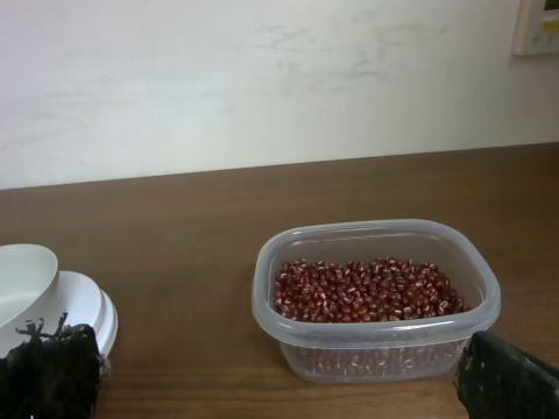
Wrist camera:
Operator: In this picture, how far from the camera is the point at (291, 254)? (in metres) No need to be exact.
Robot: About 0.31 metres.
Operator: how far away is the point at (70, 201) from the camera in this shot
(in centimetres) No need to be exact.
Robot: About 58 centimetres.
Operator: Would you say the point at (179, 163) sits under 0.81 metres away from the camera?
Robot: Yes.
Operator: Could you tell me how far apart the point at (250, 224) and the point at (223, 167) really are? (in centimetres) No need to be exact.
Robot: About 19 centimetres.
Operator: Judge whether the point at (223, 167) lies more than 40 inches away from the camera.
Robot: No.
